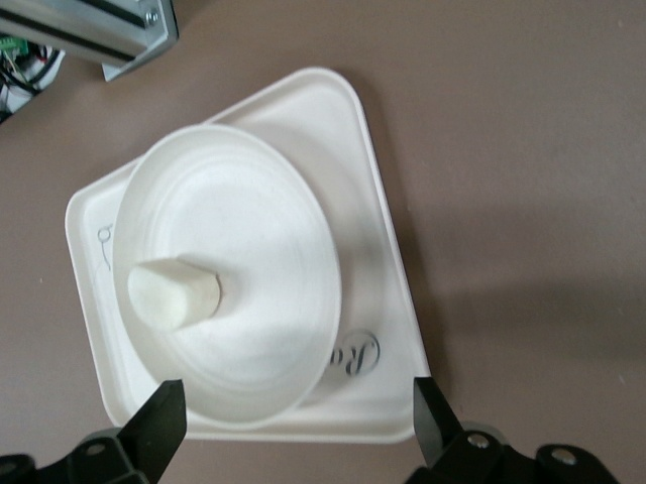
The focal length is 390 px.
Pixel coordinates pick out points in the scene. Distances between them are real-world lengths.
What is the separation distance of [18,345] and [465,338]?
50.3 cm

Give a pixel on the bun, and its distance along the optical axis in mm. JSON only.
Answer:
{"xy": [174, 292], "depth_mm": 257}

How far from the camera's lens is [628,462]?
7.13 inches

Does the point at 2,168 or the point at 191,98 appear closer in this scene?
the point at 191,98

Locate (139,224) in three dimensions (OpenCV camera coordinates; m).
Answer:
(-0.149, -0.015, 0.312)

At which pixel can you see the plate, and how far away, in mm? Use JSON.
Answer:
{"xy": [262, 232], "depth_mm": 264}

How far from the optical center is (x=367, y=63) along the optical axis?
8.76 inches

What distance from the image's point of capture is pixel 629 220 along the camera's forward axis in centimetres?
17.2

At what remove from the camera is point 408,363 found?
0.224m

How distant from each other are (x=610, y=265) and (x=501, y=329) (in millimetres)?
58

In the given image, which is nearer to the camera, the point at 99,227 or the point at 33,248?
the point at 99,227

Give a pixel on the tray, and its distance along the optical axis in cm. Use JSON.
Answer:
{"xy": [363, 251], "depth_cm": 23.1}

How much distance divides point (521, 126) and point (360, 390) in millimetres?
172

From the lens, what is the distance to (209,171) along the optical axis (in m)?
0.281

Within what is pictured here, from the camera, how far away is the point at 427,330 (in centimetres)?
22.0

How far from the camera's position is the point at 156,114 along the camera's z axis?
1.011ft

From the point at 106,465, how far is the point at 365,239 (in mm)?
165

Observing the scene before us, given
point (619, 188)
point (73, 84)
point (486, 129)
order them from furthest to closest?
point (73, 84), point (486, 129), point (619, 188)

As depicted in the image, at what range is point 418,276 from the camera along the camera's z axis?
22.0 centimetres

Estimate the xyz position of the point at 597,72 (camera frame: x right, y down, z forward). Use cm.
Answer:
(12.1, -7.7, 17.3)
